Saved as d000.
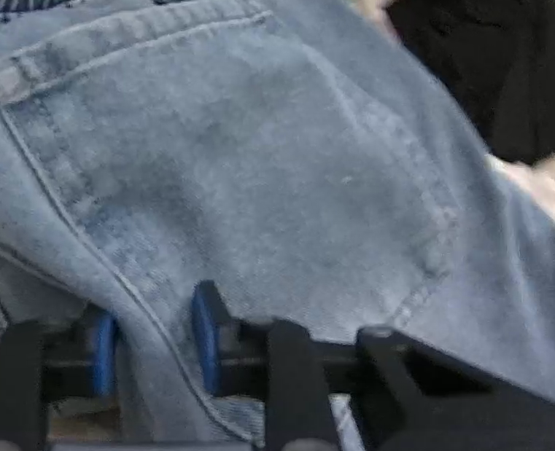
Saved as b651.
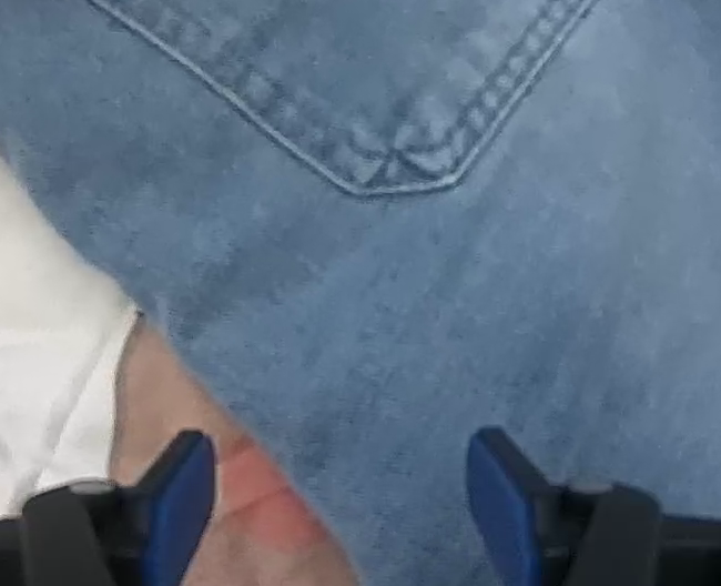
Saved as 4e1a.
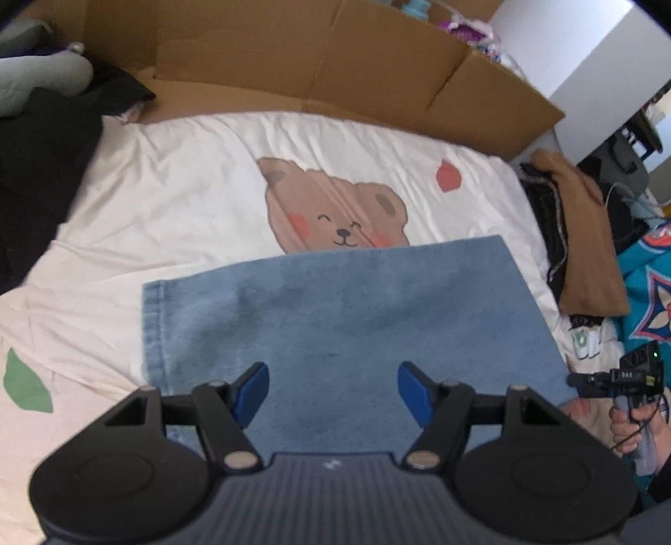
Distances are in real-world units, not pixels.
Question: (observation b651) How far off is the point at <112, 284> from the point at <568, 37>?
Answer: ~0.142 metres.

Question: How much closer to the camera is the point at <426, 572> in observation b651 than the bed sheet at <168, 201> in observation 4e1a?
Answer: 0.111 metres.

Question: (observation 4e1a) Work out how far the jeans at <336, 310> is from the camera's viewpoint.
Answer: ~0.283 metres.

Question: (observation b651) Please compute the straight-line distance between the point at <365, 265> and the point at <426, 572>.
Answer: ~0.081 metres.

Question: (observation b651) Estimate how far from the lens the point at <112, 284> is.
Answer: ~0.212 metres.

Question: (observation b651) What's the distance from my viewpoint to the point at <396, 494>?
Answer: ~0.208 metres.

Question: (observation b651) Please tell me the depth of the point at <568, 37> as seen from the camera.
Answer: ~0.219 metres.

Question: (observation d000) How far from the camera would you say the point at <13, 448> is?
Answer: ~0.058 metres.

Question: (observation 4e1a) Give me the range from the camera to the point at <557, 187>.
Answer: ~0.429 metres.

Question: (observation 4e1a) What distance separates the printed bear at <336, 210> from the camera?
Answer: ~0.382 metres.

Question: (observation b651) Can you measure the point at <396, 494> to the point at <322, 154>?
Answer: ~0.088 metres.

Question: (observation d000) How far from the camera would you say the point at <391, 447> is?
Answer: ~0.065 metres.

